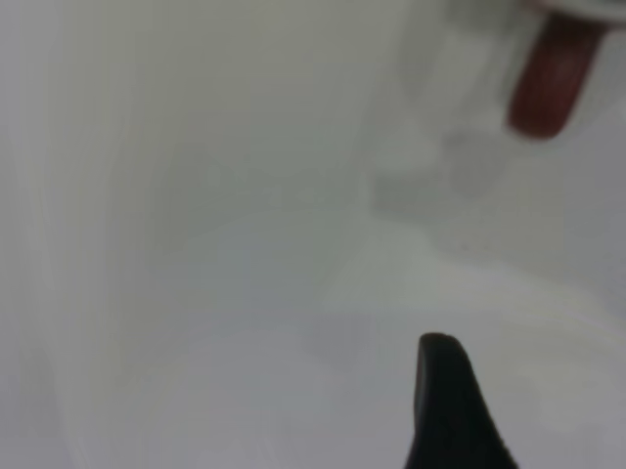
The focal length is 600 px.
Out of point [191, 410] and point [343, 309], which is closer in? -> point [343, 309]
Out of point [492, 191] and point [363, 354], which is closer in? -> point [492, 191]
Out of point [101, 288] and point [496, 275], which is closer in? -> point [496, 275]
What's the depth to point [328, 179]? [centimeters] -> ~28.3 cm
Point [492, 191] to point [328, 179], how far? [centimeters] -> ~7.5 cm
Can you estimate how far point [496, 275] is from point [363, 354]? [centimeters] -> ~8.3 cm
